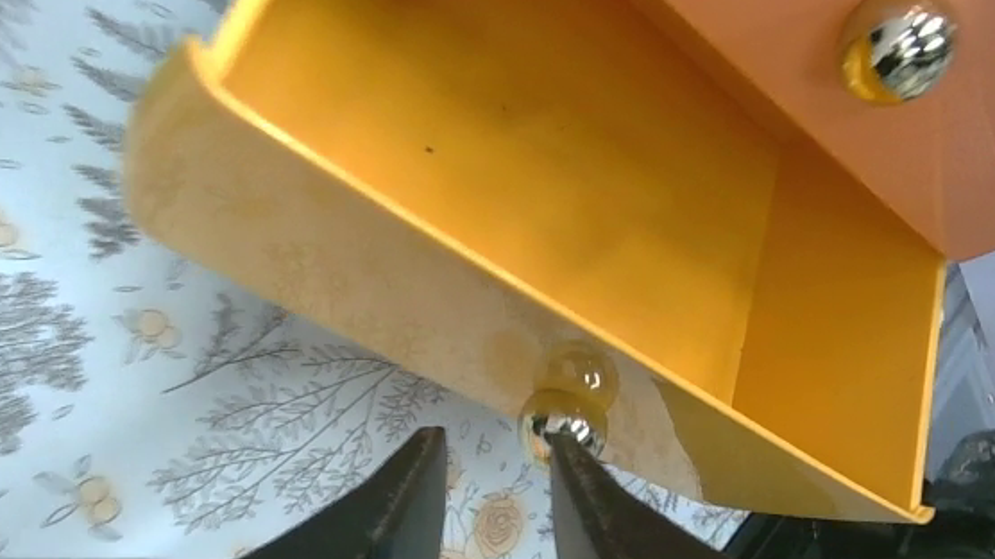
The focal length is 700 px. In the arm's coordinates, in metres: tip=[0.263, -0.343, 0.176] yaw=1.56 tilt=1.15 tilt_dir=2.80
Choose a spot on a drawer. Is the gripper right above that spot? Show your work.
Drawer: at (432, 140)
Where the gripper would land: (271, 462)
Error right in the image ≈ 0.009 m
Error up in the image ≈ 0.092 m
Image right, in the arm's axes = (cos(yaw), sin(yaw)) = (cos(1.56), sin(1.56)) = (0.011, 1.000)
Image up, in the arm's axes = (-sin(yaw), cos(yaw)) = (-1.000, 0.011)
Move = error right × image right + error up × image up = 0.009 × (0.011, 1.000) + 0.092 × (-1.000, 0.011) = (-0.092, 0.010) m
New position = tip + move = (0.263, -0.343) + (-0.092, 0.010) = (0.171, -0.333) m
Distance to move = √((-0.092)² + 0.010²) = 0.093 m
Lined up (within 0.02 m)? 0.093 ≥ 0.02, so no
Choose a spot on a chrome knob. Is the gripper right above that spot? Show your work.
Chrome knob: at (901, 34)
Where the gripper would land: (271, 462)
Error right in the image ≈ 0.051 m
Error up in the image ≈ 0.081 m
Image right, in the arm's axes = (cos(yaw), sin(yaw)) = (cos(1.56), sin(1.56)) = (0.011, 1.000)
Image up, in the arm's axes = (-sin(yaw), cos(yaw)) = (-1.000, 0.011)
Move = error right × image right + error up × image up = 0.051 × (0.011, 1.000) + 0.081 × (-1.000, 0.011) = (-0.080, 0.052) m
New position = tip + move = (0.263, -0.343) + (-0.080, 0.052) = (0.183, -0.291) m
Distance to move = √((-0.080)² + 0.052²) = 0.095 m
Lined up (within 0.02 m)? 0.095 ≥ 0.02, so no
